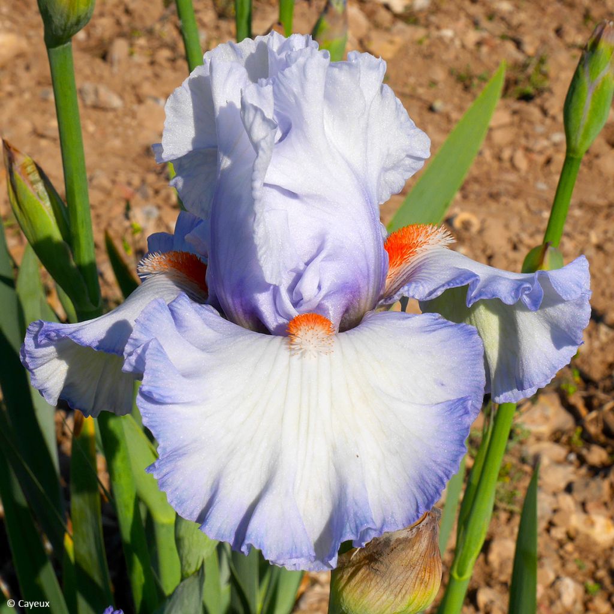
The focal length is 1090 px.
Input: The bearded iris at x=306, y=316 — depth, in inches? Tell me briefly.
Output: The depth is 11.8in.
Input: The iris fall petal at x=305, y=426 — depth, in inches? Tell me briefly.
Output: The depth is 10.9in.
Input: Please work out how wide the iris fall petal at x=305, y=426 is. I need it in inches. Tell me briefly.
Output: 3.2in, roughly.
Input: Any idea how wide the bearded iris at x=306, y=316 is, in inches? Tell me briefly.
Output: It measures about 5.8in.
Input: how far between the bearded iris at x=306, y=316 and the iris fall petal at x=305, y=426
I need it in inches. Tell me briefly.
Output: They're about 1.4in apart.
